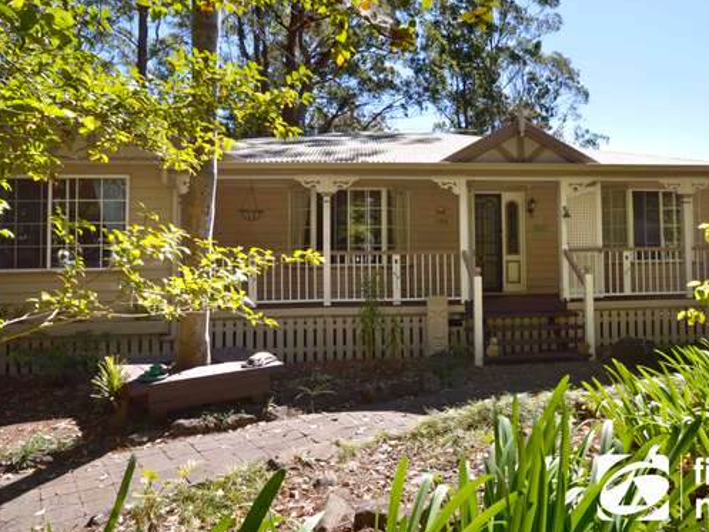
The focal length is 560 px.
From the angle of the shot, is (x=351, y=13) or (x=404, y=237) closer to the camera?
(x=351, y=13)

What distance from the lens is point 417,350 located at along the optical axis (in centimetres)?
1082

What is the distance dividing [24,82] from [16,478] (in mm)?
4468

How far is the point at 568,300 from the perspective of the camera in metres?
11.0

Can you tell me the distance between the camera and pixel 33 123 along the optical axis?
287 cm

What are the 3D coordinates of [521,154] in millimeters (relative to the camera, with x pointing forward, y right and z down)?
(10977, 3384, -2256)

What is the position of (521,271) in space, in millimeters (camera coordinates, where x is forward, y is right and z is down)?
(12969, 3953, 122)

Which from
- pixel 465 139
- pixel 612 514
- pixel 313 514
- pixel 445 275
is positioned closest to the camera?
pixel 612 514

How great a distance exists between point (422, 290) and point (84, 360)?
6108 millimetres

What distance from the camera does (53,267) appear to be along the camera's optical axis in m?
10.7

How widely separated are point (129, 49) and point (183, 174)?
17624mm

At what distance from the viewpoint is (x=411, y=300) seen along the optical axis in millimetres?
11006

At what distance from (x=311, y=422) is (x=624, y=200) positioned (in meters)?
9.88

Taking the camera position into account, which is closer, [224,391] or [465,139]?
[224,391]

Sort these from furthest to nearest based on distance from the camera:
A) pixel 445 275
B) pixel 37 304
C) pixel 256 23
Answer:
pixel 256 23 > pixel 445 275 > pixel 37 304

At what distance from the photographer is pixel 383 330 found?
10574 millimetres

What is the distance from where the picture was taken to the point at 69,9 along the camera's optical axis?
2852 millimetres

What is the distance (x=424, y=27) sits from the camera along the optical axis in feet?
73.4

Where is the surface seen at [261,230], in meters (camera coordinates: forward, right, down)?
(12.41, -2.03, -0.81)

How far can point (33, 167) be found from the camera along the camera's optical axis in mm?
3579

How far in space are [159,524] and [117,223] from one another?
7.92 meters

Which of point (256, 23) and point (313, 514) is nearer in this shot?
point (313, 514)

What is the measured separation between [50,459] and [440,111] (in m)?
23.7
